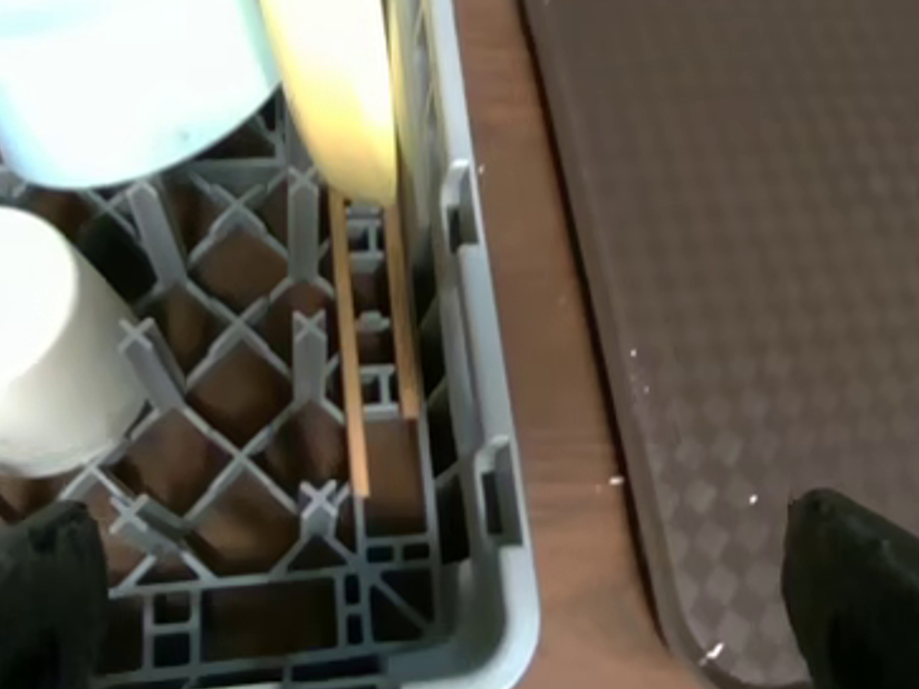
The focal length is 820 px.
Lateral shift needed to align the end effector with the brown tray at column 887, row 334? Report lengths in mm. A rough figure will do.
right 217 mm
In the direction the gripper is pointing, how far off is the brown tray at column 887, row 334? Report lengths in mm. A rough figure will do.
around 263 mm
